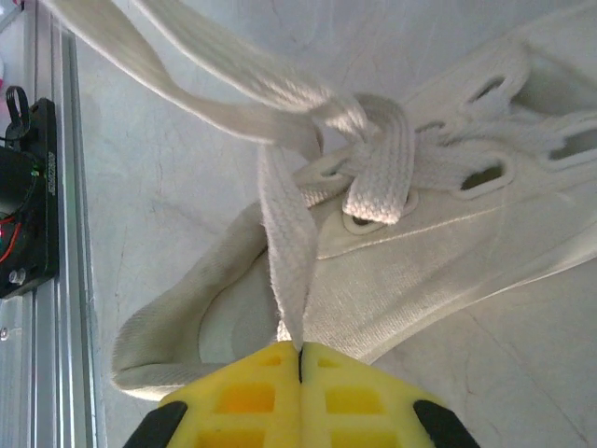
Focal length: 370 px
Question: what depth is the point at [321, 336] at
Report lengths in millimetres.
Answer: Roughly 124 mm.

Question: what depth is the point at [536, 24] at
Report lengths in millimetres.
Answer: Roughly 137 mm.

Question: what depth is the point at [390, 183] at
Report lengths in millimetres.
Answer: Roughly 102 mm.

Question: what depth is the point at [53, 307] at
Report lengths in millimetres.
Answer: Roughly 297 mm.

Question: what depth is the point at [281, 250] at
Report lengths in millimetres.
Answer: Roughly 94 mm.

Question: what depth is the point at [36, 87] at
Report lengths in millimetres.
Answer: Roughly 414 mm.

